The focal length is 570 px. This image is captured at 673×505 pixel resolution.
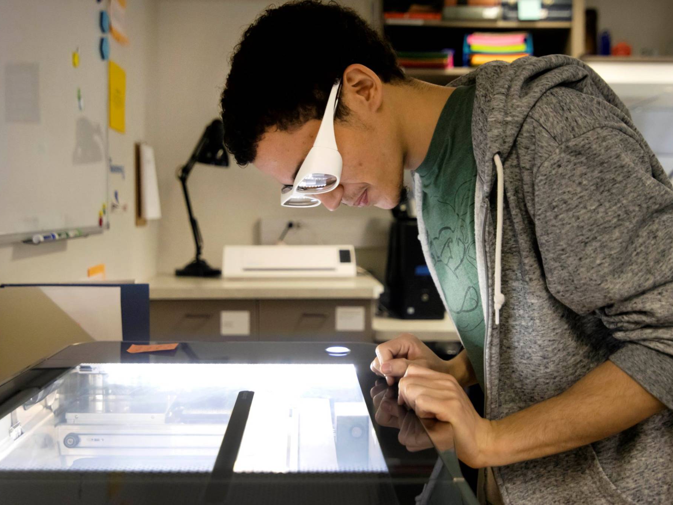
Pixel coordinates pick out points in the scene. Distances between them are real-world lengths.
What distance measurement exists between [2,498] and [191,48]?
2.63 meters

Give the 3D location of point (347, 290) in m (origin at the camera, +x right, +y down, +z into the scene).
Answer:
(0.04, 0.14, 2.07)

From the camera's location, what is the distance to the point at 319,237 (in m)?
2.80

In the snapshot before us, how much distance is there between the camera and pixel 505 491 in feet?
2.36

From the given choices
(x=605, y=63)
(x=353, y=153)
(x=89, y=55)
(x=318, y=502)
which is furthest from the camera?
(x=605, y=63)

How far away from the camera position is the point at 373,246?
2.84 m

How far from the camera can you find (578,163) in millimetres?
627

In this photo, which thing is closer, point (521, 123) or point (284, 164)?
point (521, 123)

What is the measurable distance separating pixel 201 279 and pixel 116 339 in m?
1.25

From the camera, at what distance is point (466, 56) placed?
2525 millimetres

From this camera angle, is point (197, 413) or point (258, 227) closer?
point (197, 413)

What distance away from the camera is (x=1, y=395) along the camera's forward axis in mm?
644

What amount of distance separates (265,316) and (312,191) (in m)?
1.29

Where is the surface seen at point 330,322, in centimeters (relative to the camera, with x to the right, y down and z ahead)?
(-2, 26, 211)

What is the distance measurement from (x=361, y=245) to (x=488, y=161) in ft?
7.02

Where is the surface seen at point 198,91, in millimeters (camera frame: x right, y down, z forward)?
(-664, -774, 2749)

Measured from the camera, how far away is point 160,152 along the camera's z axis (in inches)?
108

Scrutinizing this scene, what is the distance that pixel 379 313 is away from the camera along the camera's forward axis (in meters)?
2.51

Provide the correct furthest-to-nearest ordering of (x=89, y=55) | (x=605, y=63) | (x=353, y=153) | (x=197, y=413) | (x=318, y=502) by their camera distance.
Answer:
(x=605, y=63), (x=89, y=55), (x=353, y=153), (x=197, y=413), (x=318, y=502)

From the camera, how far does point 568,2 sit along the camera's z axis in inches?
96.4

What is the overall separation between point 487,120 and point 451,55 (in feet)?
6.42

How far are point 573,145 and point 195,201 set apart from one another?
7.74 feet

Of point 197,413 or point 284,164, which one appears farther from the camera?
point 284,164
